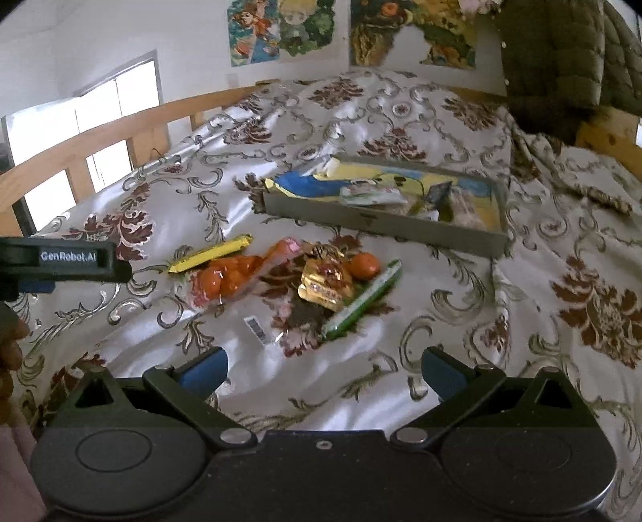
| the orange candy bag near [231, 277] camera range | 29 centimeters. |
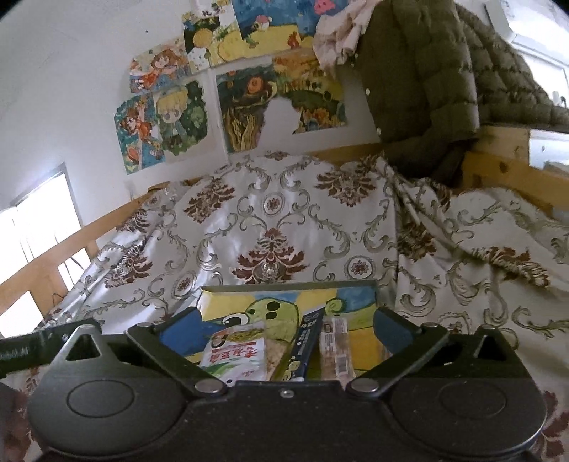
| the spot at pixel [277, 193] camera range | 71 centimeters. |
